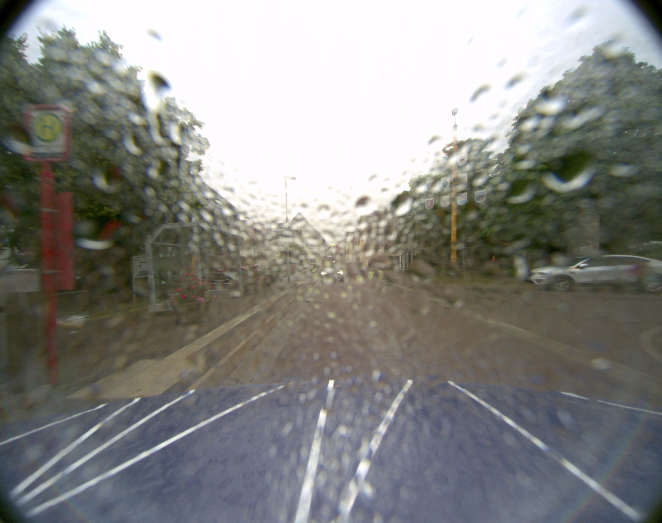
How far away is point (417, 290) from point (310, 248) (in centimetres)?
2892

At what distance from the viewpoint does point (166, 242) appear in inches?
364

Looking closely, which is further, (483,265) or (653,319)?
(483,265)

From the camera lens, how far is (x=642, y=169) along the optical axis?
13.0m

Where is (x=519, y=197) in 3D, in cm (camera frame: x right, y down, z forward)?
(1155, -410, 1434)

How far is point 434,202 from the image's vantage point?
17.8 meters

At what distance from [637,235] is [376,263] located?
80.3 feet

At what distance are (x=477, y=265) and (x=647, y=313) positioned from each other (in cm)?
2009

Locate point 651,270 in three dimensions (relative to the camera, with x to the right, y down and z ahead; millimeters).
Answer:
(12558, 257, 9147)

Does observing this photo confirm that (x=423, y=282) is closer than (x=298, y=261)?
Yes

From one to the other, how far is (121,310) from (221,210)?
1804 centimetres

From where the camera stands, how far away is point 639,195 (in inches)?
496

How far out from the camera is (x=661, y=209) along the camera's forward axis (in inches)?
615

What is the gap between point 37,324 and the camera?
7.63ft

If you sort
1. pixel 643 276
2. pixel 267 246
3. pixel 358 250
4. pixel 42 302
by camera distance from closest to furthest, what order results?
1. pixel 42 302
2. pixel 643 276
3. pixel 267 246
4. pixel 358 250

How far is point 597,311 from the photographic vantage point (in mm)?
6909

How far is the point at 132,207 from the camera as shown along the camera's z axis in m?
8.25

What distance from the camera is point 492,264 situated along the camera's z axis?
15.6 meters

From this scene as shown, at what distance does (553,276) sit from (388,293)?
715 cm

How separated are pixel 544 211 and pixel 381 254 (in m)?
24.0

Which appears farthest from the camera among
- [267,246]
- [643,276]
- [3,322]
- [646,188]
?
[267,246]

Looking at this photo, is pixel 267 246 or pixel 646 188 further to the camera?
pixel 267 246

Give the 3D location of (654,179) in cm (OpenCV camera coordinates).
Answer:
(1826, -477, 1315)
